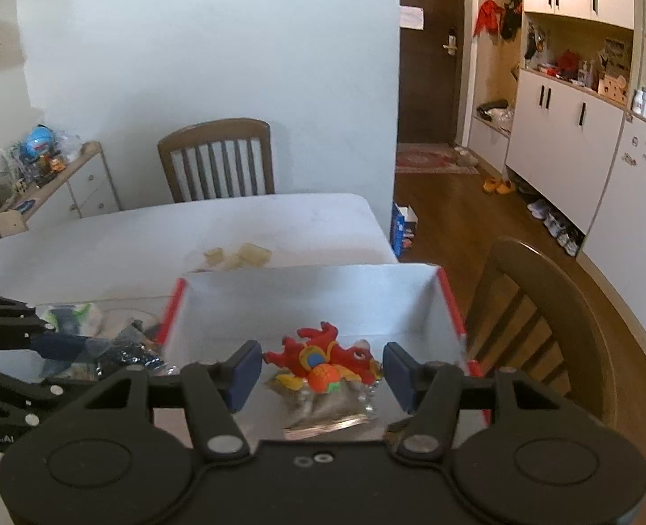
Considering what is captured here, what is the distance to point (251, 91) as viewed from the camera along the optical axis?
115.2 centimetres

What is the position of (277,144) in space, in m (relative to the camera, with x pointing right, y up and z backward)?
(-0.189, 0.487, -1.305)

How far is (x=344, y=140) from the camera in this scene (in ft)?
4.353

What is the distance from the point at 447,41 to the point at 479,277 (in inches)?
85.20

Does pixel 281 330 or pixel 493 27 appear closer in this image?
pixel 281 330

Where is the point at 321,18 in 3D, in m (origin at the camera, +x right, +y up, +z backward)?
(-0.008, 0.910, -0.995)

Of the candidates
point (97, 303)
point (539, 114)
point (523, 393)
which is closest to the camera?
point (523, 393)

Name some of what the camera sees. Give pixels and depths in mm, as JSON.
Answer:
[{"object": "box", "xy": [310, 296], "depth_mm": 363}]

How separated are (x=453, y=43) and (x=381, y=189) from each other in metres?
2.014

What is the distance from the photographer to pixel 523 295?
519 mm

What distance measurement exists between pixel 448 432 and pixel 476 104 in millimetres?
3194

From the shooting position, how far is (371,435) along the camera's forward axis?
301mm

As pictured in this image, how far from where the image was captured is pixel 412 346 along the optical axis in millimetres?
384

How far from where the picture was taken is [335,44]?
1066 millimetres

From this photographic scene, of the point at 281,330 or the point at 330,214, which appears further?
the point at 330,214

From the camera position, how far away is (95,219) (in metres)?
0.687

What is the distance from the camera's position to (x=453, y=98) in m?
2.651

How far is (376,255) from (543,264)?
0.923 feet
